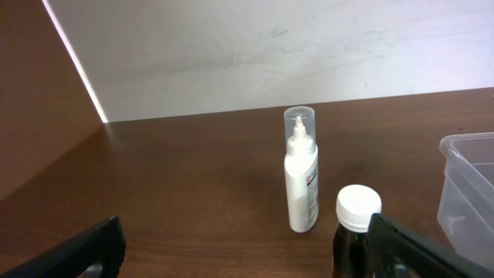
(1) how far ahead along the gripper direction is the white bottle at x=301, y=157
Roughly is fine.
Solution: 14 cm
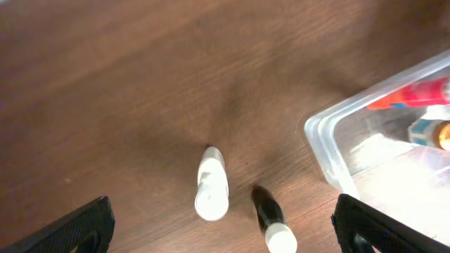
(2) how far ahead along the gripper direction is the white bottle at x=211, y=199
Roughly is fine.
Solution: 8 cm
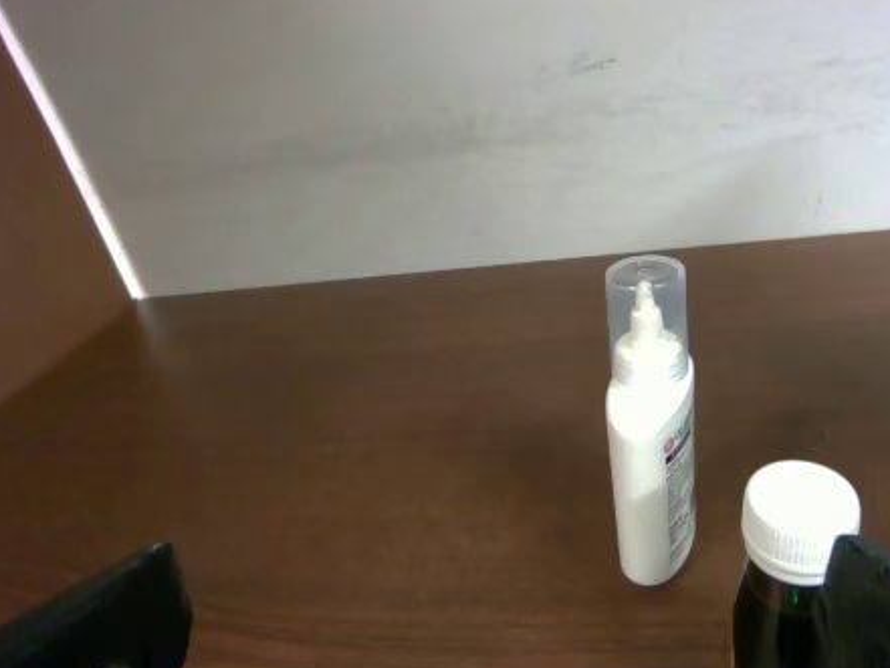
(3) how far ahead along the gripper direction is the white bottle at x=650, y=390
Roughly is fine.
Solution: 14 cm
